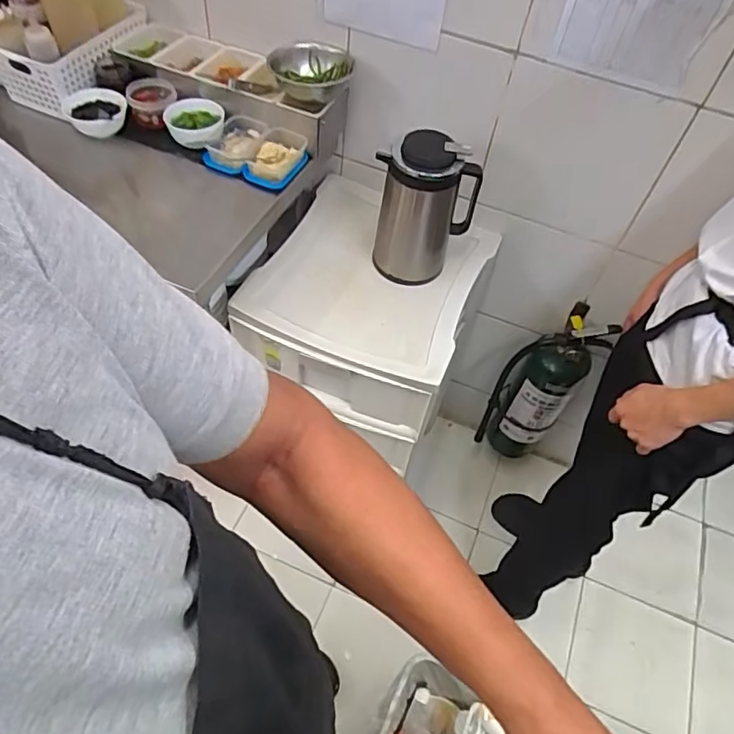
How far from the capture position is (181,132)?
3.427 feet

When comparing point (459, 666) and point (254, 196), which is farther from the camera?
point (254, 196)

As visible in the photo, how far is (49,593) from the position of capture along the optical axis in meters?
0.20

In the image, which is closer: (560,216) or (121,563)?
(121,563)

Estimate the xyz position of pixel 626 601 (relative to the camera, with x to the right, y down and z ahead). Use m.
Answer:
(0.681, 0.614, 1.505)

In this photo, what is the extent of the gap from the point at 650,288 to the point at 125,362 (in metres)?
1.08

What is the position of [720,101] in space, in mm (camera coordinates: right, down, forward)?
(547, -410, 887)

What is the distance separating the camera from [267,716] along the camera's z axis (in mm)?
278

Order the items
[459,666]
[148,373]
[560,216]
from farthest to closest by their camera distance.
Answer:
[560,216], [459,666], [148,373]

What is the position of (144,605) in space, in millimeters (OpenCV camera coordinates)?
(-90, 96, 232)

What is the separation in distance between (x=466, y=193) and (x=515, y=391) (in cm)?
50.6

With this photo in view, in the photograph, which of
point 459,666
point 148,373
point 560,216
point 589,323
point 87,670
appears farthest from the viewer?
point 589,323

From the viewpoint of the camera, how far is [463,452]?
1670 mm

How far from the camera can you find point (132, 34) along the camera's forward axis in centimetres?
117.2

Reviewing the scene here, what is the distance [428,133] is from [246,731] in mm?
930

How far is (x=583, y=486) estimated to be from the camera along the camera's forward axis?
1.10m

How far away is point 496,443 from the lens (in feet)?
5.24

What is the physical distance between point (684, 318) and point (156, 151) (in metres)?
0.96

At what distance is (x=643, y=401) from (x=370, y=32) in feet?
2.58

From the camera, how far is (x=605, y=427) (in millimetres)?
973

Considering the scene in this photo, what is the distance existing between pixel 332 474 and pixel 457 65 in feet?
2.83

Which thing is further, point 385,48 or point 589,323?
point 589,323

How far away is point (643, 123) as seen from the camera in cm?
94.7
